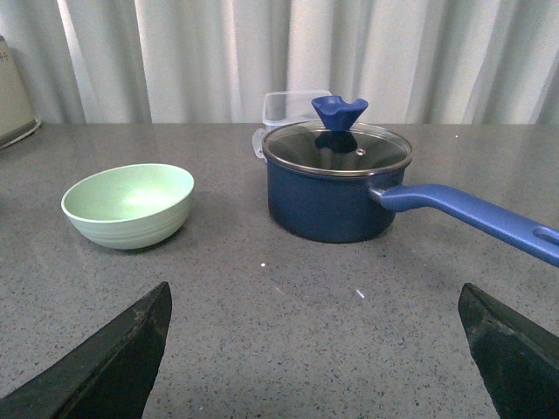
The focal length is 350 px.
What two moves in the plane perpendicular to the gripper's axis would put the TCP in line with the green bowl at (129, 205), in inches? Go 7.7 inches left and 5.4 inches down.
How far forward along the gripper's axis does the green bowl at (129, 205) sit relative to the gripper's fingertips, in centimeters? The green bowl at (129, 205): 30.3 centimeters.
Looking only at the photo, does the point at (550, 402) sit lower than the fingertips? Yes.
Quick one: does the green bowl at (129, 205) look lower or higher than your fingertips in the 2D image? In the 2D image, the green bowl at (129, 205) appears higher than the fingertips.
